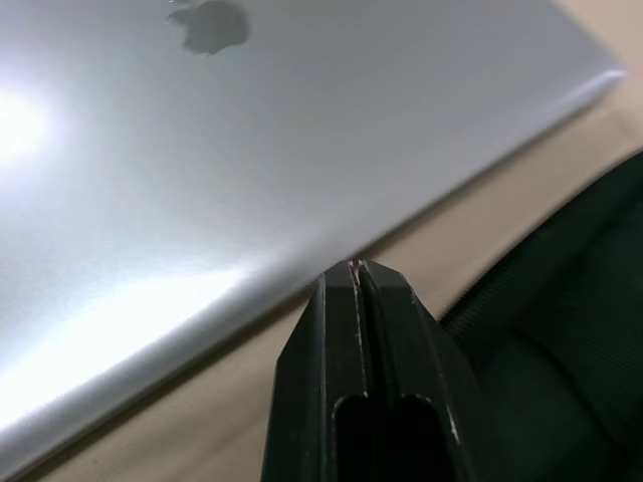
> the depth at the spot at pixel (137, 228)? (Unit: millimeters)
roughly 91 mm
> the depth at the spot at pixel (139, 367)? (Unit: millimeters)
roughly 85 mm
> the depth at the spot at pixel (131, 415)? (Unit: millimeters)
roughly 86 mm
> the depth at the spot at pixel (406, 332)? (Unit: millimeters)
roughly 67 mm
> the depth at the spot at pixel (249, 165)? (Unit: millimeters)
roughly 103 mm
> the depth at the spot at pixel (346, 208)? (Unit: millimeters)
roughly 108 mm
